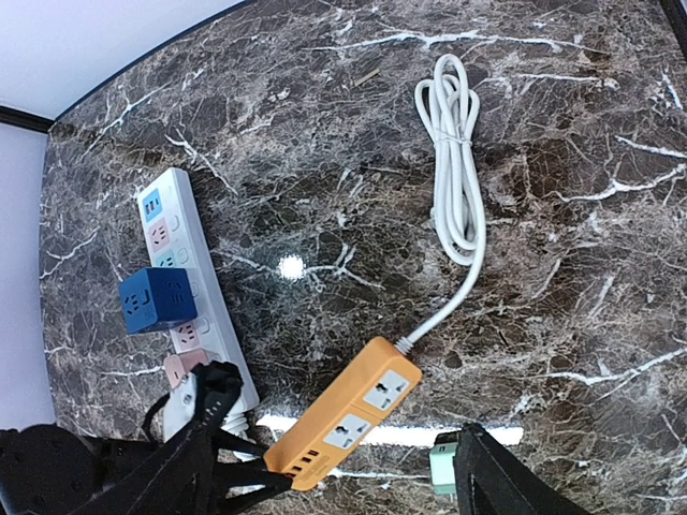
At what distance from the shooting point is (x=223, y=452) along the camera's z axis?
1.340ft

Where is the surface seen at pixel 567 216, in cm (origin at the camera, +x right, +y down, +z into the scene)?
(20.3, -3.6, 27.4)

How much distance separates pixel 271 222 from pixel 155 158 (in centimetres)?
22.8

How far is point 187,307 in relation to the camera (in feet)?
1.232

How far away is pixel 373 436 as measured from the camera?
33.6cm

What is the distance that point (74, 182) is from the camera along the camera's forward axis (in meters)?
0.568

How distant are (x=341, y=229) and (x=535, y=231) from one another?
0.592ft

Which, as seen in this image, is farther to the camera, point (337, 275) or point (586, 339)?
point (337, 275)

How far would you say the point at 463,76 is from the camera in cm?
29.1

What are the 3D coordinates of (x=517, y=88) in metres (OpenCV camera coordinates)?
(0.173, -0.159, 0.290)

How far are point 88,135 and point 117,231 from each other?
0.232 metres

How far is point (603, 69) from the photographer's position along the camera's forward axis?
25.5 centimetres

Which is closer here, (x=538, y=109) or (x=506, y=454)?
(x=506, y=454)

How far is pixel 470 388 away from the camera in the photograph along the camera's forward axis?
30.2 cm

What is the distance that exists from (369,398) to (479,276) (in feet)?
0.459

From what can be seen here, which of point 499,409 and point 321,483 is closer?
point 499,409

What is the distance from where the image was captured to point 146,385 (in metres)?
0.466
